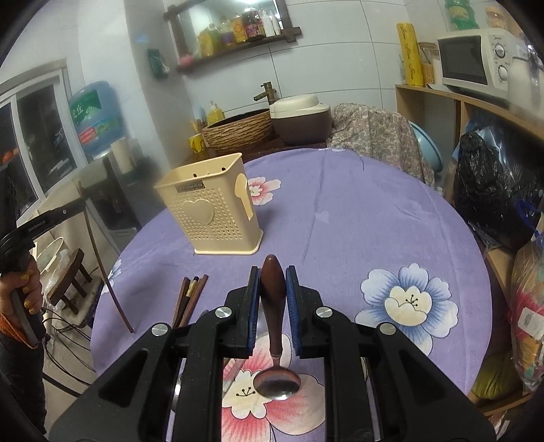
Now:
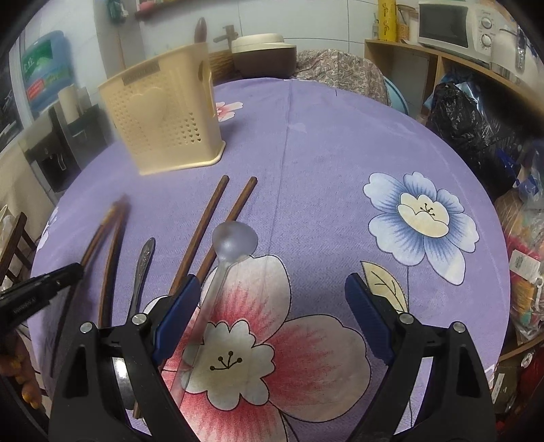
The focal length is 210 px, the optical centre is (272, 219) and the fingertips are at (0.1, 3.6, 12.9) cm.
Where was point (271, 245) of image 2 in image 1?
[284, 327]
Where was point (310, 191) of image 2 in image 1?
[320, 286]
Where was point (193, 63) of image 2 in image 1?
[231, 183]
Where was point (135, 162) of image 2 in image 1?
[191, 243]
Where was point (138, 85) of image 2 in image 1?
[189, 195]
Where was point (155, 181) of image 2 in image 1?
[208, 261]
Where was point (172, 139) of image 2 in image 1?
[220, 234]
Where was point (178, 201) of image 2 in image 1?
[225, 283]
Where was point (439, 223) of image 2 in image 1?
[419, 313]
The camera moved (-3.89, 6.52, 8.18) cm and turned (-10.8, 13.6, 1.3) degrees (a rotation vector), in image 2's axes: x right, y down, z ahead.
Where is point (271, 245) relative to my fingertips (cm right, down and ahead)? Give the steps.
In image 1: (284, 327)
Lens distortion: too large to triangulate
Depth by eye ≈ 16.7 cm
Right of the camera = (x − centre x) × depth / focal length = (271 − 272) × 16.7 / 210 = -0.1 cm
Down from the camera = (y − centre y) × depth / focal length = (245 − 219) × 16.7 / 210 = 2.1 cm
From the fingertips = (right, down, depth) − fingertips = (-0.1, 2.1, 16.7) − (0.1, 3.6, 12.9) = (-0.2, -1.5, 3.8) cm
Would the fingertips close on that exact spot? no
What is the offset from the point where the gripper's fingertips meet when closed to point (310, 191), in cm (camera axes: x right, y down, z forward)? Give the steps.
In image 1: (320, 286)
Lens distortion: too large to triangulate
Depth by eye ≈ 20.5 cm
Right of the camera = (x − centre x) × depth / focal length = (310 − 272) × 20.5 / 210 = 3.7 cm
Down from the camera = (y − centre y) × depth / focal length = (191 − 219) × 20.5 / 210 = -2.7 cm
From the fingertips = (right, down, depth) − fingertips = (3.7, -2.7, 20.5) − (0.1, 3.6, 12.9) = (3.6, -6.3, 7.6) cm
Would the fingertips close on that exact spot? no
